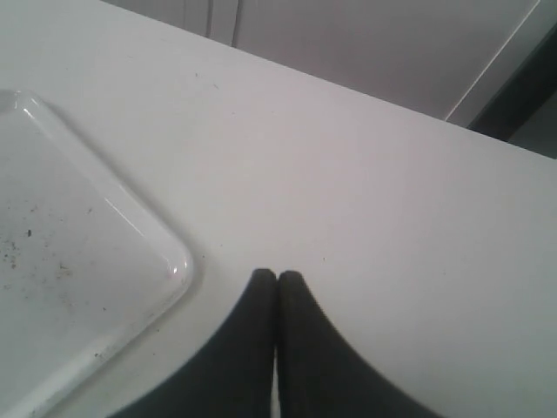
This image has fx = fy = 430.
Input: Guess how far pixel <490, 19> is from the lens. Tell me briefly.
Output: From where the picture was taken, pixel <490, 19> is about 821 millimetres away.
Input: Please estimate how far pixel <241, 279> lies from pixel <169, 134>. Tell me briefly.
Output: Pixel <241, 279> and pixel <169, 134> are 162 millimetres apart.
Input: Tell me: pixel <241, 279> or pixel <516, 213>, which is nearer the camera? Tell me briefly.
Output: Out of pixel <241, 279> and pixel <516, 213>, closest to the camera is pixel <241, 279>.
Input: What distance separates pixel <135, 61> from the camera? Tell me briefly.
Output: From where the picture was taken, pixel <135, 61> is about 462 millimetres away.
